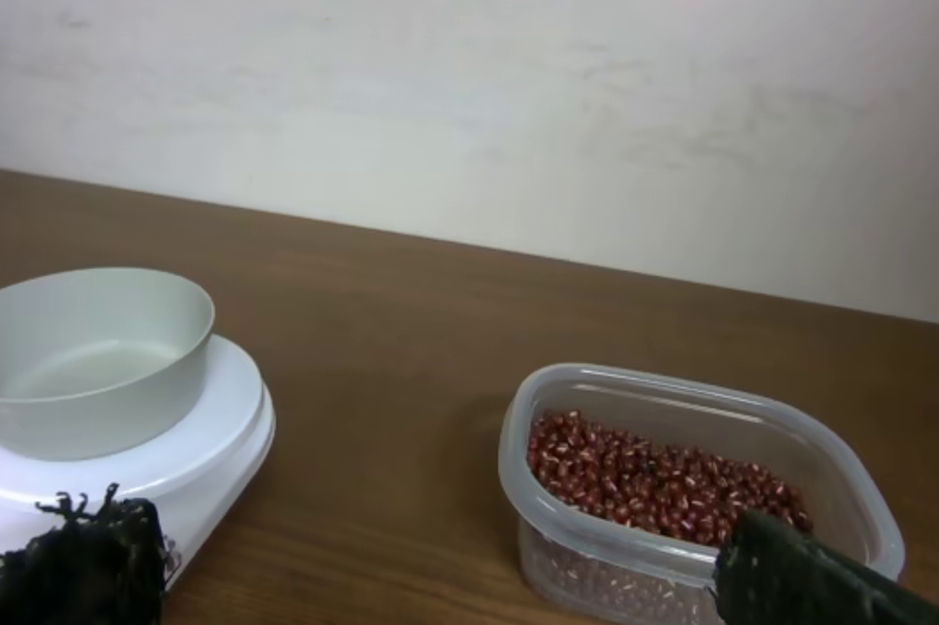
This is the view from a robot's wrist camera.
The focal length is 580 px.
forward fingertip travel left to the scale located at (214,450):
160 mm
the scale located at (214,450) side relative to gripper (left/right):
left
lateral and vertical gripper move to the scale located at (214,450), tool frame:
117 mm to the left, then 104 mm down
